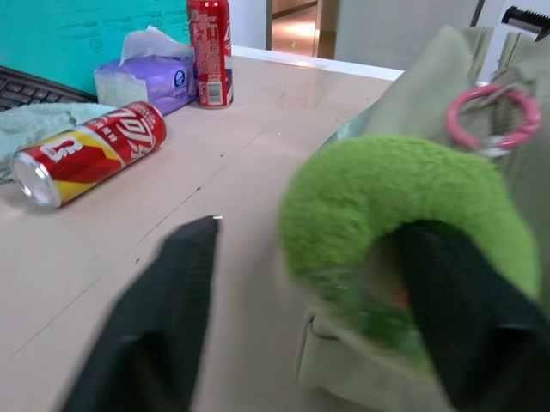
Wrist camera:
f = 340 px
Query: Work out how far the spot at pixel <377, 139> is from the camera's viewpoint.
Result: 3.5 in
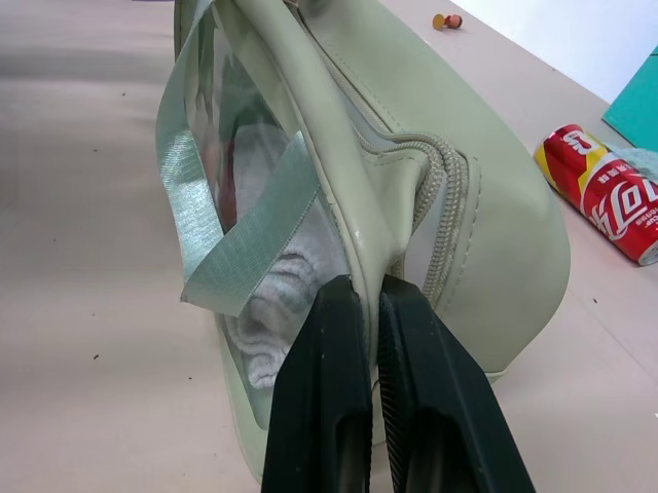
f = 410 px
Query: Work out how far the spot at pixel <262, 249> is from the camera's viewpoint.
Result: 5.0 in
